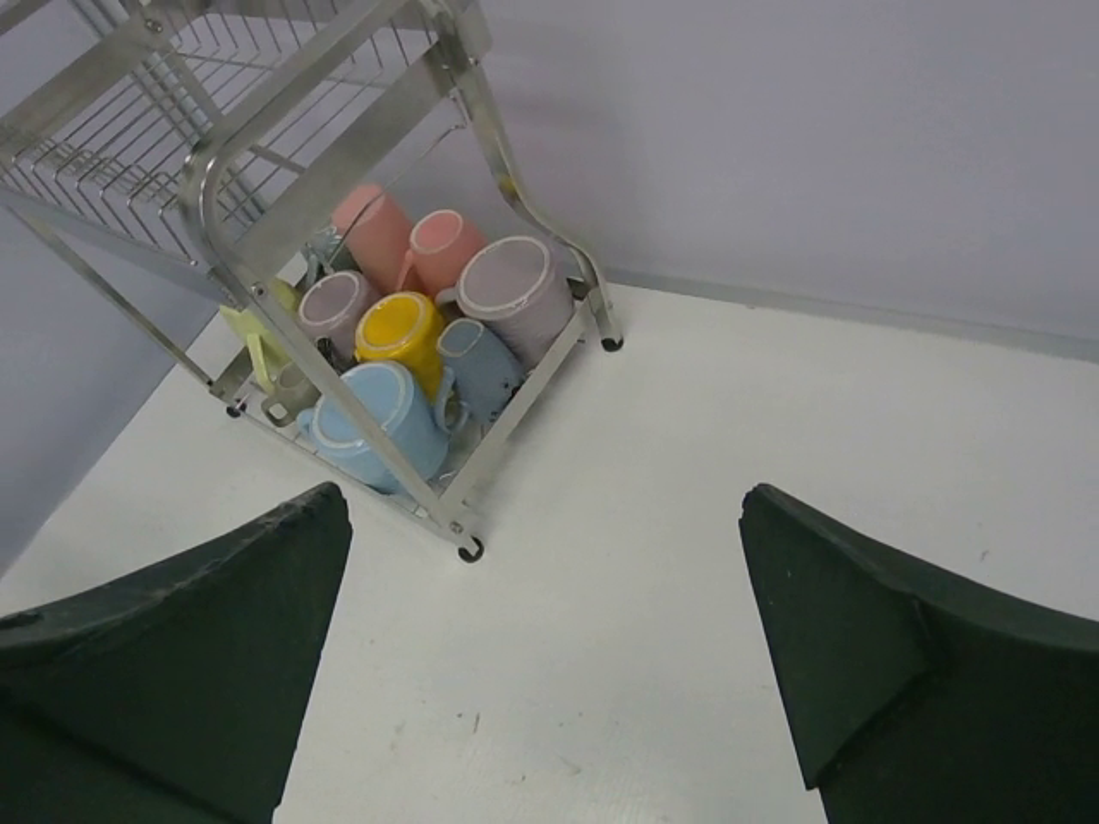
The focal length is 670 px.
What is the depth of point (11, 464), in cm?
81.4
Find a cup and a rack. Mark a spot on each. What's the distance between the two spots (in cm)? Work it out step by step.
Cup: pixel (483, 368), depth ≈ 58.5 cm
Rack: pixel (155, 112), depth ≈ 87.8 cm
Offset across the image ≈ 59.0 cm
Depth offset = 87.8 − 58.5 = 29.3 cm
Straight-line distance = √(offset across the image² + depth offset²) = √(59.0² + 29.3²) = 65.9 cm
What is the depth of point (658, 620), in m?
0.543
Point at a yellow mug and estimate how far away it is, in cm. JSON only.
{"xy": [399, 330], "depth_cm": 61.7}
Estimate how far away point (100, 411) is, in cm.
89.0
